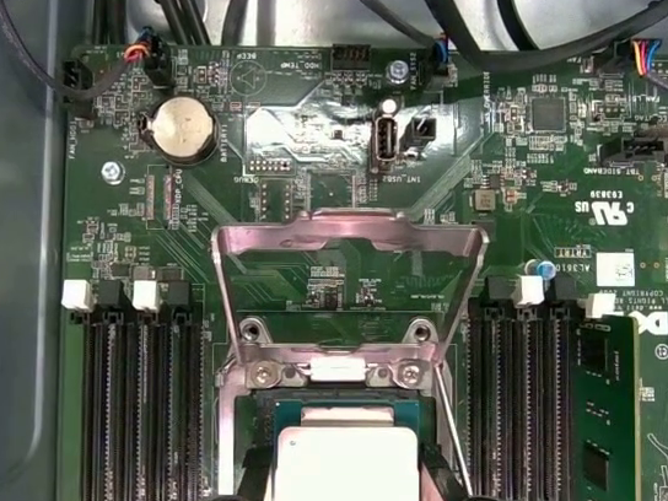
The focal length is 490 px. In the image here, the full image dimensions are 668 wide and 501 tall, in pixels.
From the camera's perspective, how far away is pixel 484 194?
16.5 centimetres

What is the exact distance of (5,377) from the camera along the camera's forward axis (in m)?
0.131

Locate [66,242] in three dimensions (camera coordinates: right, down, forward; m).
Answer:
(-0.088, -0.003, 0.157)

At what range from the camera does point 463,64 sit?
169 mm

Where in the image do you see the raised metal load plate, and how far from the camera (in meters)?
(345, 252), 0.162 meters

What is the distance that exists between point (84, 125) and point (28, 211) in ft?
0.117

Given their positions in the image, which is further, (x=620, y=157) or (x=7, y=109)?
(x=620, y=157)

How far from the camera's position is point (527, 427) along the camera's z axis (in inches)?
6.19

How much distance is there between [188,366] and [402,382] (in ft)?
0.225

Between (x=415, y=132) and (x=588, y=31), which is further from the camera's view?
(x=588, y=31)

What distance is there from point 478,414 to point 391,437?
0.111 feet

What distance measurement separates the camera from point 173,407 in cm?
15.3

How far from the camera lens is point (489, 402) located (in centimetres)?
15.8

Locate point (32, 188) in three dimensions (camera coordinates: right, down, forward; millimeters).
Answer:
(-92, -19, 145)

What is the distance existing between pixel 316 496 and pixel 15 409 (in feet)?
0.298

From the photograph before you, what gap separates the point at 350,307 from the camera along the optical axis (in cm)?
16.1

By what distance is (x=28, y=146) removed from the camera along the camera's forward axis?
14.3 cm

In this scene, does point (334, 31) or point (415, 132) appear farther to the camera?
point (334, 31)

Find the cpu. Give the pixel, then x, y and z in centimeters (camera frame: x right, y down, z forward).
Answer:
(345, 488), at (0.3, 7.0, 14.2)
